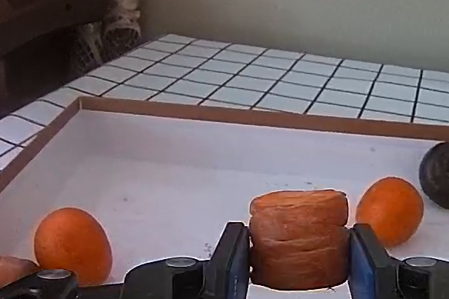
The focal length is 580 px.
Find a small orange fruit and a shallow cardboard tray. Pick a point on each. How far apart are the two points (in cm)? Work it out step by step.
Small orange fruit: pixel (391, 204), depth ≈ 31.1 cm
Shallow cardboard tray: pixel (161, 173), depth ≈ 38.1 cm
Offset in the image plane ≈ 14.5 cm
Depth offset = 38.1 - 31.1 = 7.0 cm
Distance = √(offset in the image plane² + depth offset²) = √(14.5² + 7.0²) = 16.1 cm
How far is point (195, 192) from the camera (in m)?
0.36
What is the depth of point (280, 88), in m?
0.58
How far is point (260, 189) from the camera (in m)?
0.37
